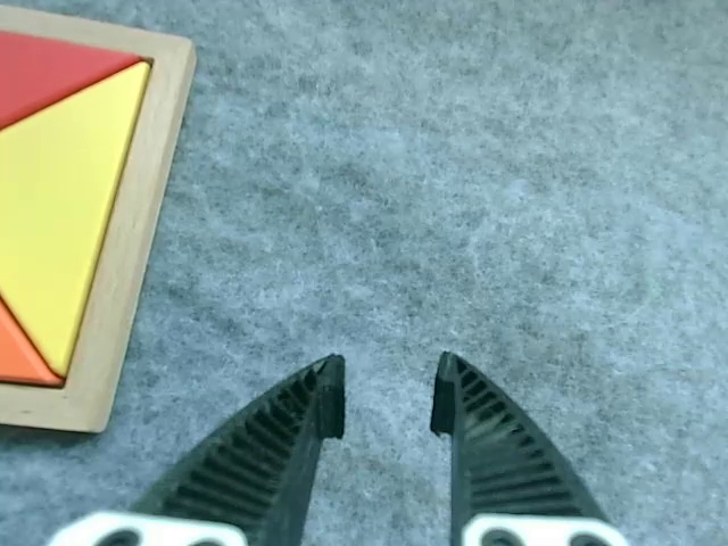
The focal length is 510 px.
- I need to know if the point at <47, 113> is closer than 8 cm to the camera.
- no
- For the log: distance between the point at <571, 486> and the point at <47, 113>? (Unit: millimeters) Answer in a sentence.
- From the point at <571, 486> to the point at <47, 113> it is 164 mm.
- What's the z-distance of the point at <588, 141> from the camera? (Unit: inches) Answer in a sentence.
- Measured from the camera, the point at <588, 141> is 7.5 in away.
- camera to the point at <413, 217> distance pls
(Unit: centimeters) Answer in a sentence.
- The distance between the lens and the point at <413, 217> is 16.9 cm.
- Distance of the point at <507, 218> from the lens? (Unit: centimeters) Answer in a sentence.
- In this image, the depth of the point at <507, 218> is roughly 17.5 cm.
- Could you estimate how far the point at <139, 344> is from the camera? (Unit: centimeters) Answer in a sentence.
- The depth of the point at <139, 344> is 14.4 cm.
